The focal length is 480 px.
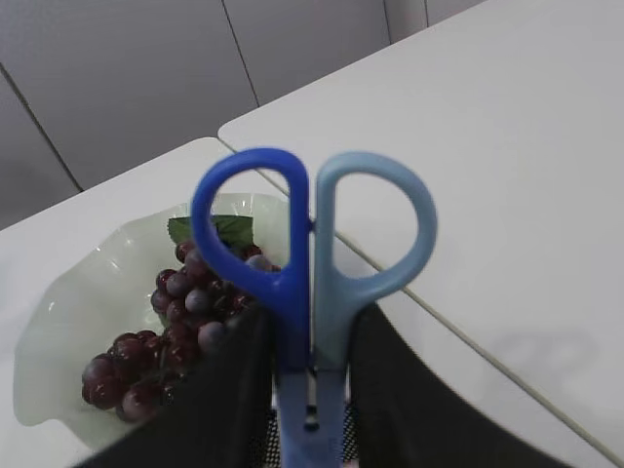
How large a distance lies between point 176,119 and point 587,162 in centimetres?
82.3

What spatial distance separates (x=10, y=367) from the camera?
1.273ft

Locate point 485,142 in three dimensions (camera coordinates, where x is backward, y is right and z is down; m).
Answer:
(-0.474, 0.169, -0.072)

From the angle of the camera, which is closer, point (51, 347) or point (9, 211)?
point (51, 347)

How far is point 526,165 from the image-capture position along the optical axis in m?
0.43

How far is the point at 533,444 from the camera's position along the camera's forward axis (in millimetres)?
241

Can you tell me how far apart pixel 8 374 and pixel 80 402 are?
0.12 meters

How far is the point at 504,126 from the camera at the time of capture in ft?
1.61

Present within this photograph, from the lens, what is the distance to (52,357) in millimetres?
325

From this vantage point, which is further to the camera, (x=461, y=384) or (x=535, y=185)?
(x=535, y=185)

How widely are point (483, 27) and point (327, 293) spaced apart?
73.7 cm

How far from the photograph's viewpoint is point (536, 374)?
0.885 ft

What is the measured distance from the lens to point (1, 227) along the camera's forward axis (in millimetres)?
919

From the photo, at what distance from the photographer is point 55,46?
0.85m

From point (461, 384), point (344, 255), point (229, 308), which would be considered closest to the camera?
point (461, 384)

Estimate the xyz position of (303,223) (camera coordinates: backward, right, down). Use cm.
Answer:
(-10.3, -0.2, 0.2)
